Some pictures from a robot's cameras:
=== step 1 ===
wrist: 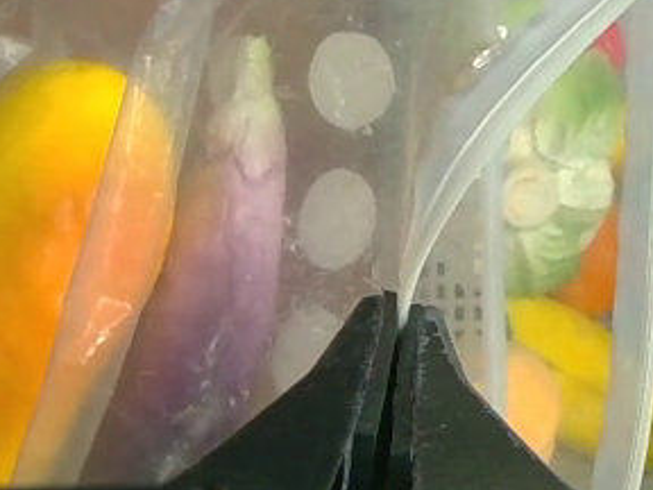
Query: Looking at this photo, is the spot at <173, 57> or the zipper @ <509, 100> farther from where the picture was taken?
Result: Checking the spot at <173, 57> against the zipper @ <509, 100>, the farther from the camera turns out to be the spot at <173, 57>.
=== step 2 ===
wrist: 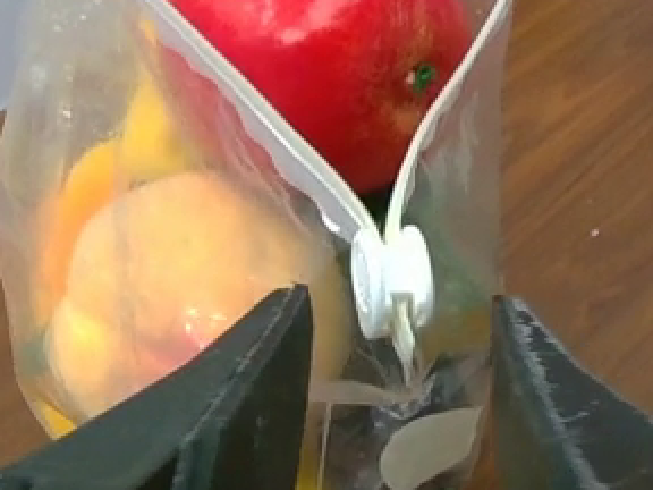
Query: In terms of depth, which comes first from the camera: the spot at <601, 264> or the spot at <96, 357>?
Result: Depth-wise, of the spot at <601, 264> and the spot at <96, 357>, the nearer is the spot at <96, 357>.
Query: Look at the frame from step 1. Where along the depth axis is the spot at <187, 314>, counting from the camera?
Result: From the lens, the spot at <187, 314> is about 17.2 cm away.
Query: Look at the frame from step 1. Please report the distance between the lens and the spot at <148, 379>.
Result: The range from the camera to the spot at <148, 379> is 17.4 cm.
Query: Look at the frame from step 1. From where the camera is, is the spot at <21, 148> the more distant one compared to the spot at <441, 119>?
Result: yes
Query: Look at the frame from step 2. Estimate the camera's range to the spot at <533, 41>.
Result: Seen from the camera, the spot at <533, 41> lies at a depth of 51.7 cm.
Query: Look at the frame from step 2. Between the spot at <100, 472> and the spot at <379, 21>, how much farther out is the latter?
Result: From the viewpoint, the spot at <379, 21> is farther than the spot at <100, 472> by approximately 11.5 cm.
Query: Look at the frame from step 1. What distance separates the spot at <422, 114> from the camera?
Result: Seen from the camera, the spot at <422, 114> lies at a depth of 15.1 cm.
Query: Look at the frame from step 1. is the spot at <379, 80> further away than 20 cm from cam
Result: no
